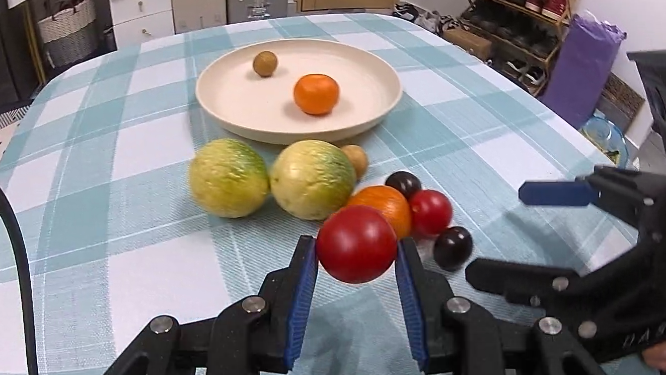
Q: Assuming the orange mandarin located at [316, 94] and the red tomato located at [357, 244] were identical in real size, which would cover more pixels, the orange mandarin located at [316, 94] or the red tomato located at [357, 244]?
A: the red tomato
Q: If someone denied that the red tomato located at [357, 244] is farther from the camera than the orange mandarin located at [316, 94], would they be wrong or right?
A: right
